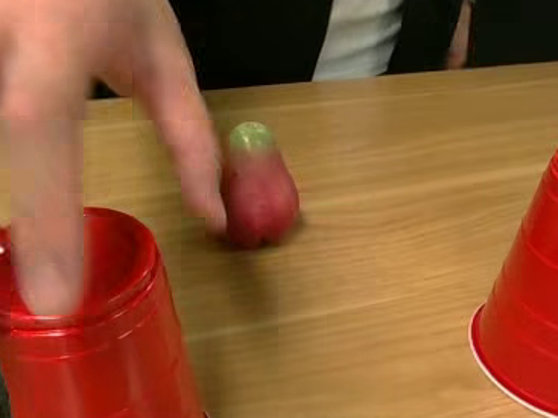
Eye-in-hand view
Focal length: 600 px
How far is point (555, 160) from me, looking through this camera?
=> Roughly 27cm from the viewpoint.
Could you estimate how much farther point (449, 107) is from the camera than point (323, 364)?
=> It's 30cm deeper.
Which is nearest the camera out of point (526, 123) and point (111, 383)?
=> Going with point (111, 383).
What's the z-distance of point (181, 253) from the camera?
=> Depth: 39cm.
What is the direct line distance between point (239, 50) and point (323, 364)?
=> Approximately 43cm.
